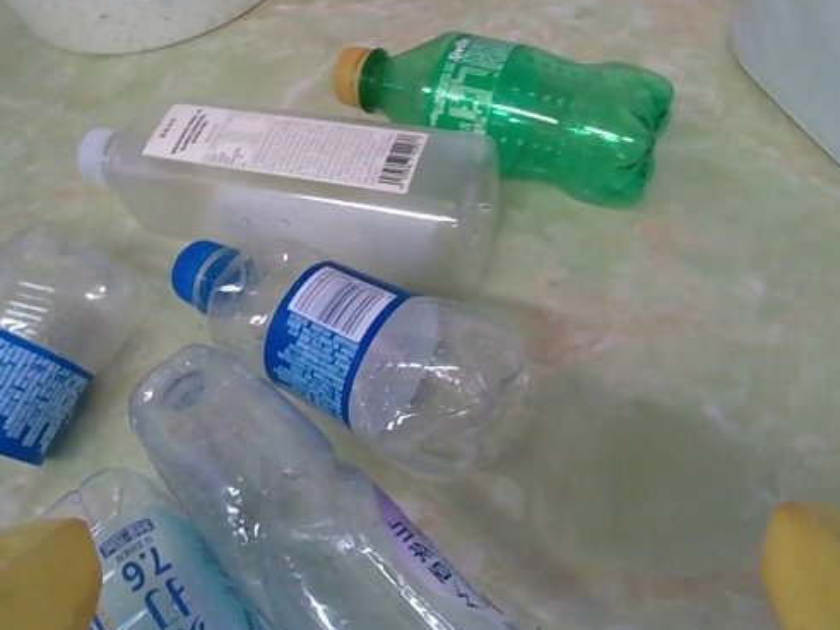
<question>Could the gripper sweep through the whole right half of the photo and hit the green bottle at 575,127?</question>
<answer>Yes</answer>
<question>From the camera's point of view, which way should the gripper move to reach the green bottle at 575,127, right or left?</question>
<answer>Right</answer>
